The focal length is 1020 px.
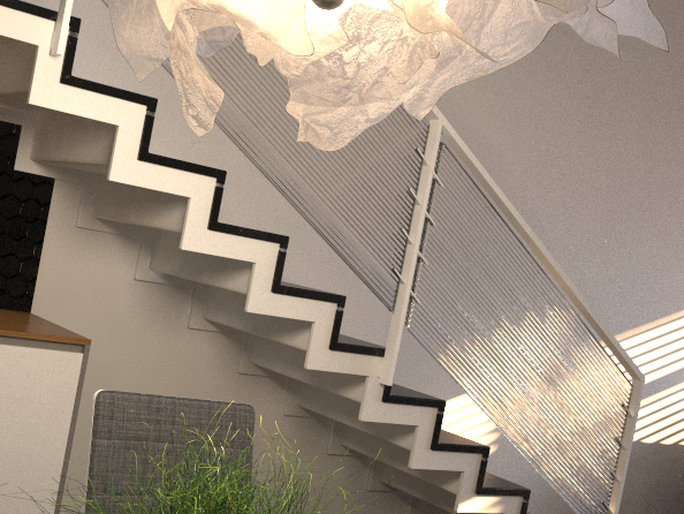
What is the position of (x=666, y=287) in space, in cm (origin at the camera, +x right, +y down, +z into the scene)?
(193, 18, 630)

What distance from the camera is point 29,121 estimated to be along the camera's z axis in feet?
12.5

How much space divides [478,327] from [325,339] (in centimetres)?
70

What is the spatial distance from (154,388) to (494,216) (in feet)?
5.17

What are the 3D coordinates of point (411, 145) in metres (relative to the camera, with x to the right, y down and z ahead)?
(0.25, -0.40, 3.73)

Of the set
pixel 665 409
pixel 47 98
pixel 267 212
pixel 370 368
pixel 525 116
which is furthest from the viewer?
pixel 665 409

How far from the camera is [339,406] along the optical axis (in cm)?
446

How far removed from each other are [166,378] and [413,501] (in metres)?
1.62

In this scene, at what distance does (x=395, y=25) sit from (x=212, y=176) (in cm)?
175

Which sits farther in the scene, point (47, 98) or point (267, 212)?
point (267, 212)

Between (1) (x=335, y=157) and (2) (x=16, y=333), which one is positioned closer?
(2) (x=16, y=333)

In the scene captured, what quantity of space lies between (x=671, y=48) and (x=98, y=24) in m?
3.55

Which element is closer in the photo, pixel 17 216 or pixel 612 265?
pixel 17 216

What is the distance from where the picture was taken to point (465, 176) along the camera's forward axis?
391 cm

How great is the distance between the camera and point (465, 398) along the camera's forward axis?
17.7 ft

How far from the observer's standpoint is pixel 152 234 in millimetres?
4160

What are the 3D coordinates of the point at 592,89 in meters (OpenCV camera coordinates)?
(1.35, -0.91, 5.71)

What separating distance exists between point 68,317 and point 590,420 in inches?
89.3

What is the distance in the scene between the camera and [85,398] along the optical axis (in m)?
4.08

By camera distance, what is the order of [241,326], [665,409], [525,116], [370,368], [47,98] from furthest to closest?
[665,409] > [525,116] > [241,326] > [370,368] > [47,98]

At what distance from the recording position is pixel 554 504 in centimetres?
592

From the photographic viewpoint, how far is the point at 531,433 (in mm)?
4299

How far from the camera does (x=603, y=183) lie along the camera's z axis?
5852 mm
